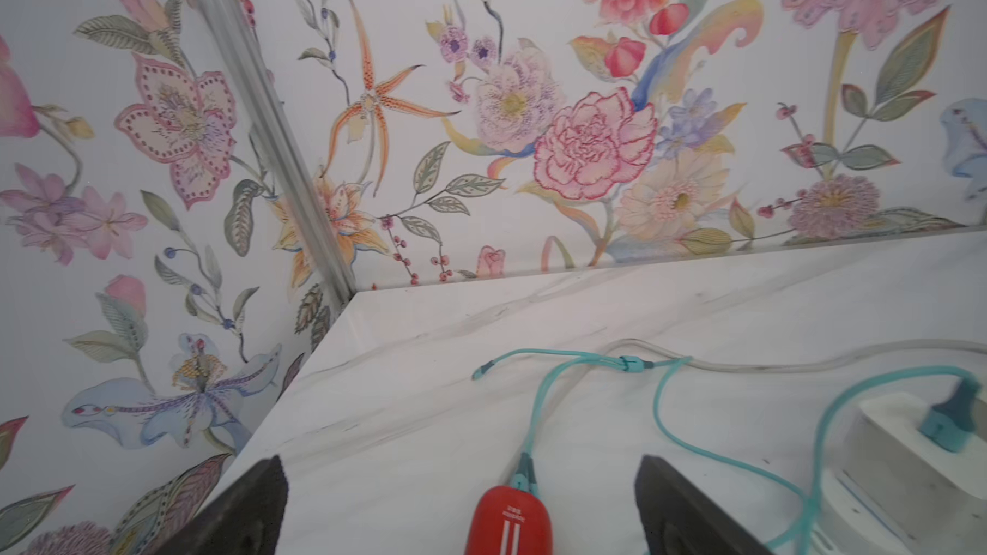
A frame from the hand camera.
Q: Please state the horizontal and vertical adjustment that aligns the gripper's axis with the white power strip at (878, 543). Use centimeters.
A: right: 22.6, then down: 12.6
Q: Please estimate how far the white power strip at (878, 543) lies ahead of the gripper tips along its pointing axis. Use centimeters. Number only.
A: 5.4
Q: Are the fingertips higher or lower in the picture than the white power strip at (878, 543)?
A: higher
